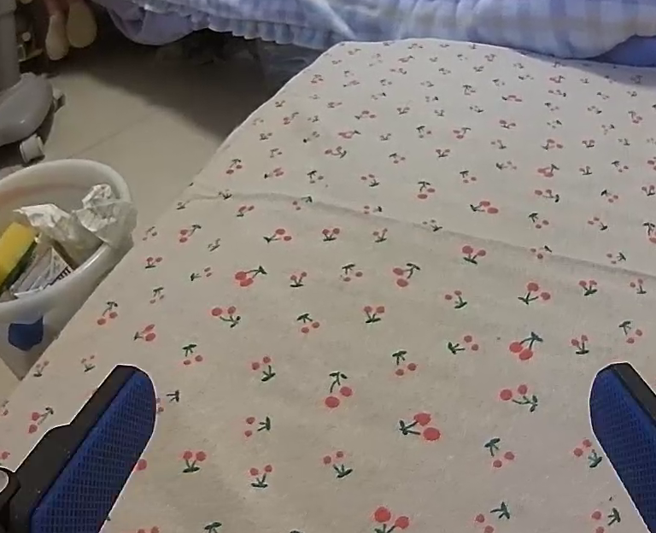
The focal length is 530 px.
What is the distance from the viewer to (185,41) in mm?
1359

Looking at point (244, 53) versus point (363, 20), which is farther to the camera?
point (244, 53)

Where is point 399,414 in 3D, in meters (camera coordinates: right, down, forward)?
(0.030, 0.064, 0.221)

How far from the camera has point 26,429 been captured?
9.26 inches

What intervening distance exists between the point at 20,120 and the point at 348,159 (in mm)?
1058

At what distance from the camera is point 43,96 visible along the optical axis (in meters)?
1.152

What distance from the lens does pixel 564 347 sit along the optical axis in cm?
23.4

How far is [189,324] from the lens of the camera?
271 mm

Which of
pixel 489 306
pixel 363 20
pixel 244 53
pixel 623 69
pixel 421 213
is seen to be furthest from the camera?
pixel 244 53

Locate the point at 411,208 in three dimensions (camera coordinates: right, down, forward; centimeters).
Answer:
(5.1, -3.5, 32.2)

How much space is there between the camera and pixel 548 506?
7.07 inches

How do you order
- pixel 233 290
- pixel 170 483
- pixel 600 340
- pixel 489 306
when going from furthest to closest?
pixel 233 290 > pixel 489 306 > pixel 600 340 > pixel 170 483

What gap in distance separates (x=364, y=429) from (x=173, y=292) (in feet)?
0.456

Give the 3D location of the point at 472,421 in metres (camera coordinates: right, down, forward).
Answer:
(0.061, 0.067, 0.214)

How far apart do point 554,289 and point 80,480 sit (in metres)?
0.245

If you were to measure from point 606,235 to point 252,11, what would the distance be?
0.733 m

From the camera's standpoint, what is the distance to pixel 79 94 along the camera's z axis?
4.408 feet

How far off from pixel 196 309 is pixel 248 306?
2.9 cm

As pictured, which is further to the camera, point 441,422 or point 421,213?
point 421,213

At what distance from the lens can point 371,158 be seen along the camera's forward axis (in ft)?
1.206

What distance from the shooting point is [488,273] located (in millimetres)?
275

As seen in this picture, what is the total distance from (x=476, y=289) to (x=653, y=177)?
0.175 m

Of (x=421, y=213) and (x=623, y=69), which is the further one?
(x=623, y=69)
